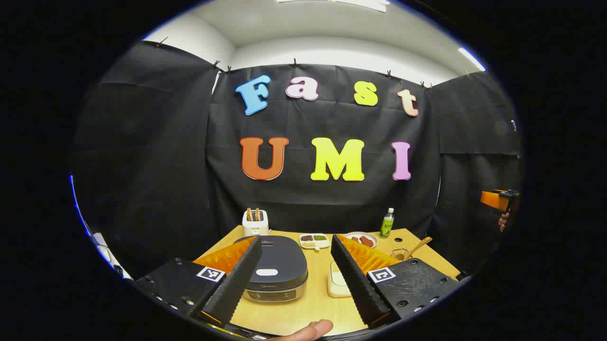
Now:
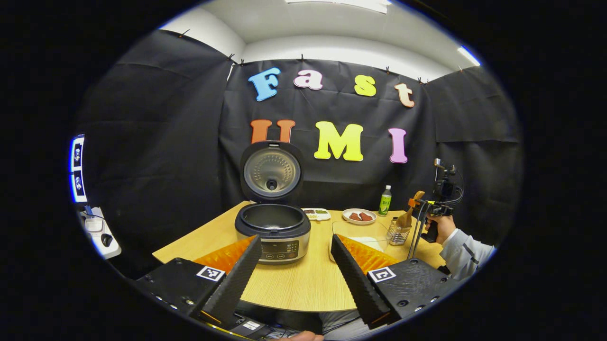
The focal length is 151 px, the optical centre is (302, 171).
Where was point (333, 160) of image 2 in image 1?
[331, 181]
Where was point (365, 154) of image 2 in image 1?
[366, 173]
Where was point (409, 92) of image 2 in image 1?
[413, 98]
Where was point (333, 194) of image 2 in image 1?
[332, 218]
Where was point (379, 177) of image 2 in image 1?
[382, 197]
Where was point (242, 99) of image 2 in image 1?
[229, 113]
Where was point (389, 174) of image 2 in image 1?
[391, 192]
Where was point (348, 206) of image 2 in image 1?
[349, 230]
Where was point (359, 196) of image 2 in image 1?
[360, 219]
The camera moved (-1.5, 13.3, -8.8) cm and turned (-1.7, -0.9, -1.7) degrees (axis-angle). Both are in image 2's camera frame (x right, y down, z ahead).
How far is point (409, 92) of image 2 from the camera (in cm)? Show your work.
Same point in image 1: (413, 98)
Lens distortion: too large to triangulate
Estimated depth ~ 92.3 cm
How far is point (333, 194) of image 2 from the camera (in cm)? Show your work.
Same point in image 1: (332, 218)
Lens distortion: too large to triangulate
Estimated depth ~ 100.1 cm
